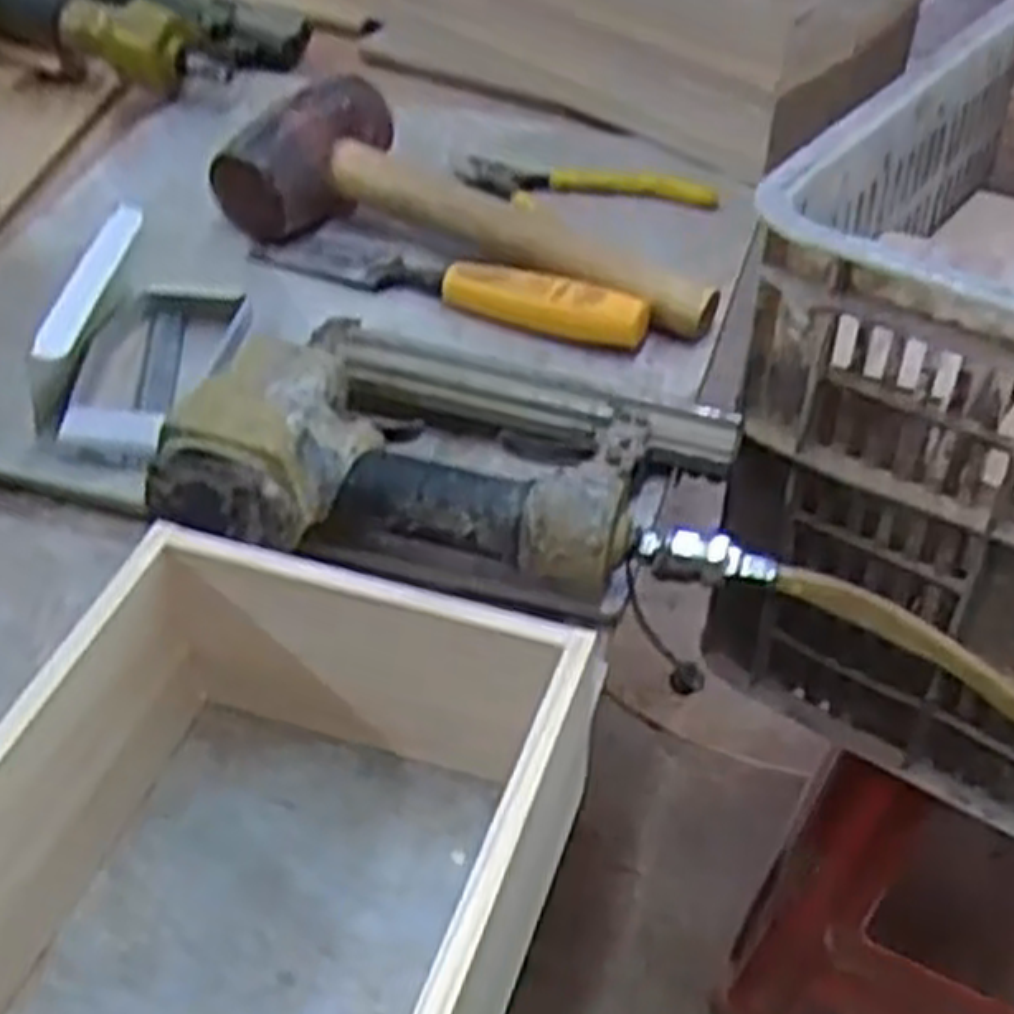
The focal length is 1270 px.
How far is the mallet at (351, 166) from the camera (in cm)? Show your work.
Endpoints: (209, 179), (721, 295)
Real size ≈ 29.0 cm
Apparent size = √((721 - 209)² + (295 - 179)²) = 525 px
Depth = focal length × real size / apparent size = 1270 × 29.0 / 525 = 70.2 cm
